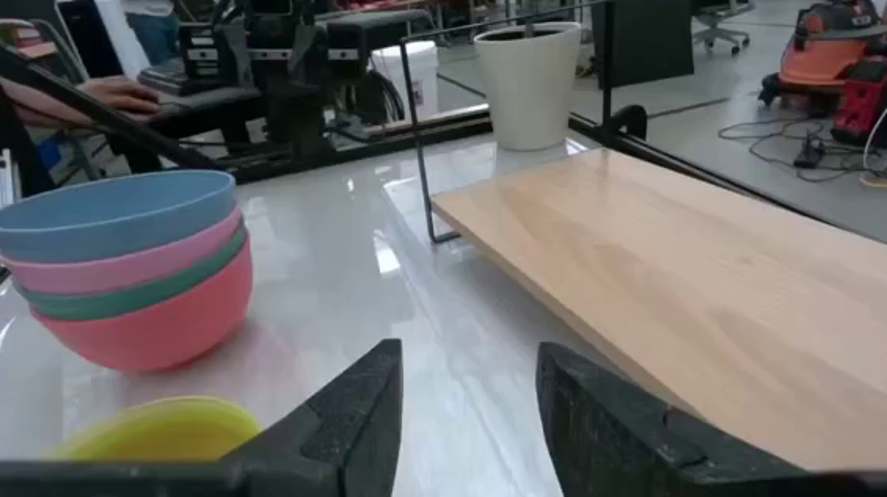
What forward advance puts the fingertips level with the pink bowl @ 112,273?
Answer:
About 177 millimetres.
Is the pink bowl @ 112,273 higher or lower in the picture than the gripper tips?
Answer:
In the picture, the pink bowl @ 112,273 appears higher than the gripper tips.
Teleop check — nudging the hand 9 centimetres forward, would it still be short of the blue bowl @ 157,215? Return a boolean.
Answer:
True
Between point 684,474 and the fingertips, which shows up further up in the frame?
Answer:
In the frame, the fingertips appear further up.
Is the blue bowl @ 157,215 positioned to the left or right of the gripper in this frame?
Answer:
The blue bowl @ 157,215? left.
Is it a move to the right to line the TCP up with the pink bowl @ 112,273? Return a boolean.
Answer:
False
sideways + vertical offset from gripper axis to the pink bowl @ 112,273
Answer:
Move the gripper 191 millimetres left and 46 millimetres down.
